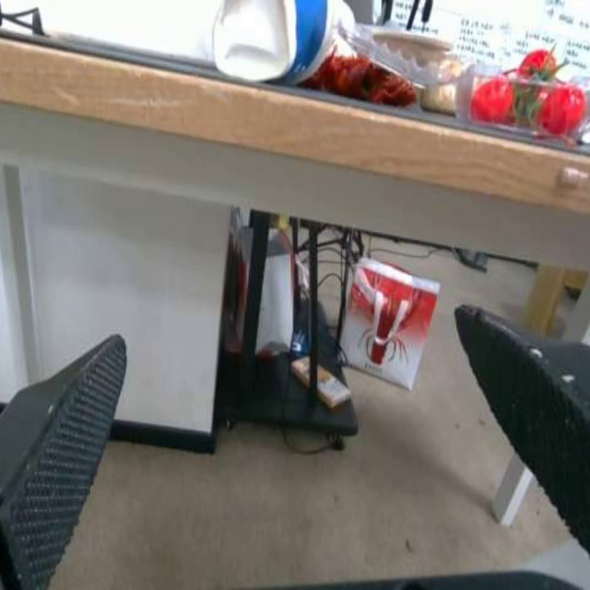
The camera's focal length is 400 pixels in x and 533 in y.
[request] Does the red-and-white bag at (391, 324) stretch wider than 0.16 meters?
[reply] Yes.
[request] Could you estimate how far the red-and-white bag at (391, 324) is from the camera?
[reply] About 139.0 centimeters from the camera.
